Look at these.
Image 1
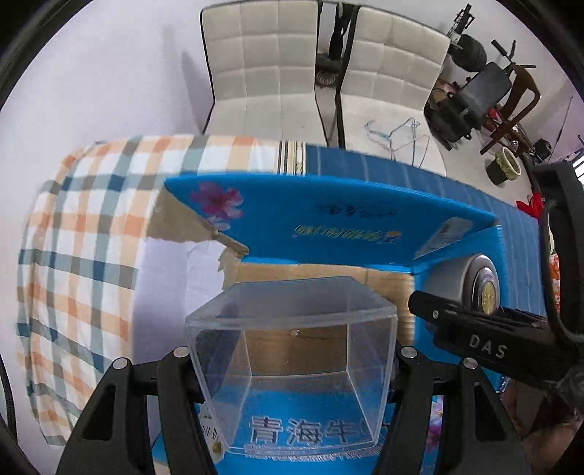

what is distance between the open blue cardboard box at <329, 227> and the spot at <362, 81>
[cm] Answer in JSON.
{"estimate_cm": 81.0}

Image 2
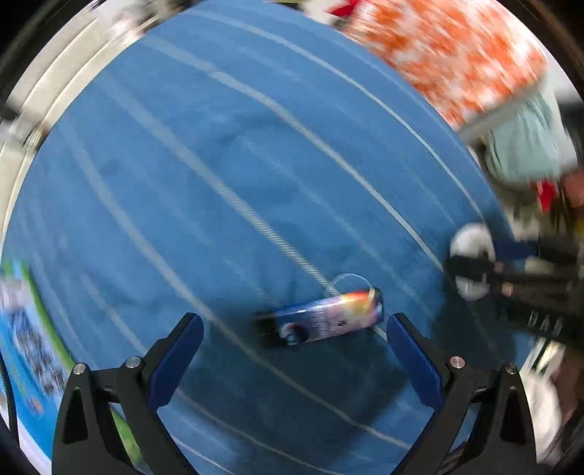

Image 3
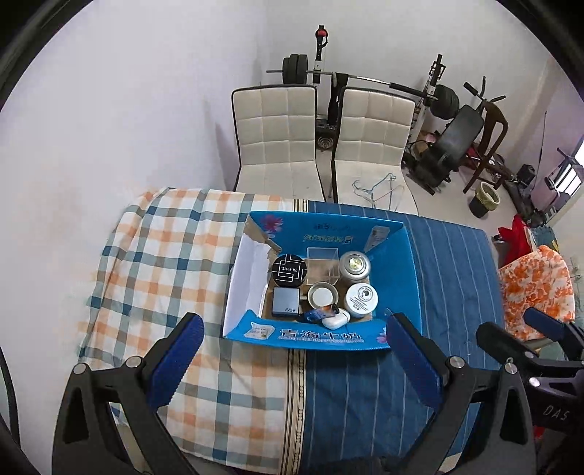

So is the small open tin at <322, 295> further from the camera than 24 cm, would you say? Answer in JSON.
{"estimate": true}

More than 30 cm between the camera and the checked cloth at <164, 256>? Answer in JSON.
{"estimate": true}

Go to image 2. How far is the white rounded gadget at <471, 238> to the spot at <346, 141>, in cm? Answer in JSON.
{"estimate_cm": 11.5}

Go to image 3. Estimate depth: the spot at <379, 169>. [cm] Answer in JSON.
{"estimate_cm": 109.5}

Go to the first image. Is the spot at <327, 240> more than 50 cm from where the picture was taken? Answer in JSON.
{"estimate": false}

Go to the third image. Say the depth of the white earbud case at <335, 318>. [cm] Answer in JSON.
{"estimate_cm": 40.7}

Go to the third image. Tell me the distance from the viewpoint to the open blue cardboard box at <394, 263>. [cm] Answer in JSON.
{"estimate_cm": 42.8}

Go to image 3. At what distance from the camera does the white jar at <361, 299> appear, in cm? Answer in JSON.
{"estimate_cm": 42.1}

